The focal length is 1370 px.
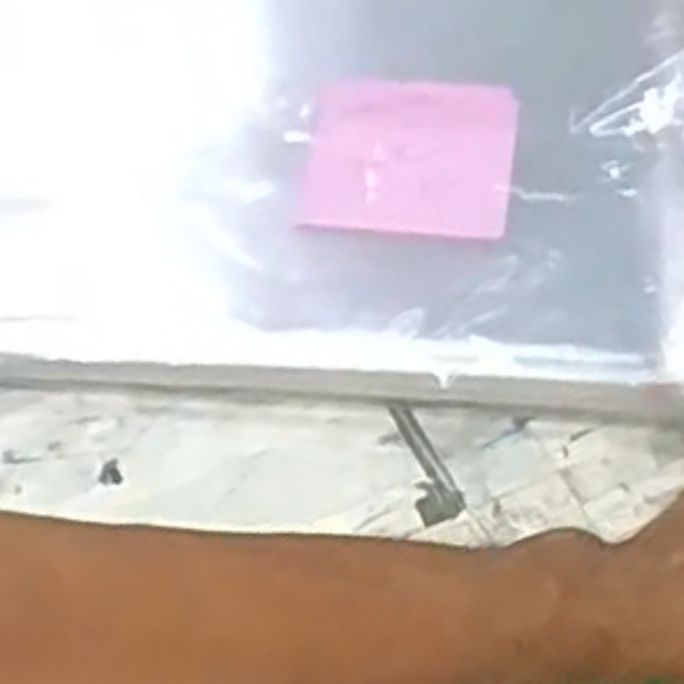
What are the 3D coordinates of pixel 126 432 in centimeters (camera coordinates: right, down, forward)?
(-9.9, 4.2, 64.4)

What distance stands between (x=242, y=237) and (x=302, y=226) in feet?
0.100

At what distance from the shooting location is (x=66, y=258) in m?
0.697

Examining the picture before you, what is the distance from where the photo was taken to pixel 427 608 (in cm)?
40.7

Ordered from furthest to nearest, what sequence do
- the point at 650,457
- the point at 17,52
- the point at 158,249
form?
the point at 17,52
the point at 158,249
the point at 650,457

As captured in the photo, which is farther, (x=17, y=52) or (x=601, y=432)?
(x=17, y=52)

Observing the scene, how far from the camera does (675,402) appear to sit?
615mm

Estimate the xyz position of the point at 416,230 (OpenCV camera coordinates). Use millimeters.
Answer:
(37, -55, 686)

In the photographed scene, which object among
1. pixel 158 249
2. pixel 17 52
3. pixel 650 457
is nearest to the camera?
pixel 650 457

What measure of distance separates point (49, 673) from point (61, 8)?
19.85 inches

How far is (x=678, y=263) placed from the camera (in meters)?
0.639

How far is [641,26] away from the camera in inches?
29.35

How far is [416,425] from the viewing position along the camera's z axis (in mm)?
630

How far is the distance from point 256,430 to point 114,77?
0.739 feet

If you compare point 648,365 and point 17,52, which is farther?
point 17,52

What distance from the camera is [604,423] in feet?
2.042

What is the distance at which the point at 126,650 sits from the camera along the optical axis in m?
0.368

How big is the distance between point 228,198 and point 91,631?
37.4cm

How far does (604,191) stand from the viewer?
67.4 centimetres

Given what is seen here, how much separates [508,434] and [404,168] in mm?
163

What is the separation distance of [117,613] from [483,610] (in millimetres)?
111

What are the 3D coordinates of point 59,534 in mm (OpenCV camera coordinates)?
(-77, 53, 380)
